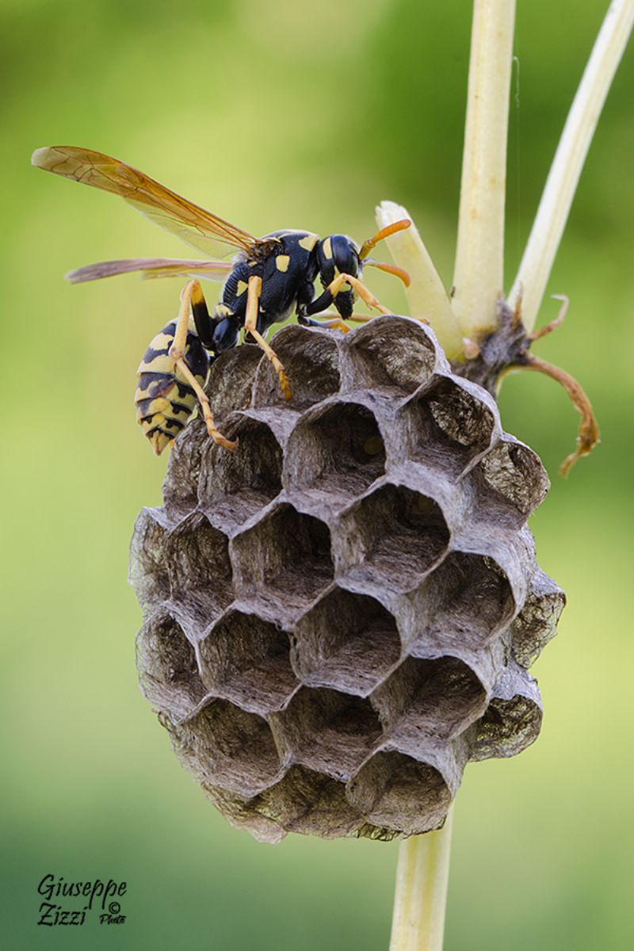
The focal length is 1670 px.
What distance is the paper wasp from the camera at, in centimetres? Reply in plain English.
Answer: The paper wasp lies at roughly 9 cm from the camera.
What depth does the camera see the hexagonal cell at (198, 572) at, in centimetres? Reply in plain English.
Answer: As far as I can tell, the hexagonal cell at (198, 572) is 8 cm from the camera.
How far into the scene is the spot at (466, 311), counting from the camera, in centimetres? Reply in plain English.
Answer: Looking through the camera, the spot at (466, 311) is about 8 cm away.
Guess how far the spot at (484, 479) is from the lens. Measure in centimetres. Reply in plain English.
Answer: The spot at (484, 479) sits 8 cm from the camera.
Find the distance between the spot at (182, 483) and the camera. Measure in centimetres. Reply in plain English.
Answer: From where the picture was taken, the spot at (182, 483) is about 8 cm away.
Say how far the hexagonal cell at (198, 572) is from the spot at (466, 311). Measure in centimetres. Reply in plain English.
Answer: Going straight from the hexagonal cell at (198, 572) to the spot at (466, 311) covers 2 cm.
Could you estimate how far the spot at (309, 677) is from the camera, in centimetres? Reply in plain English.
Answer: As far as I can tell, the spot at (309, 677) is 7 cm from the camera.
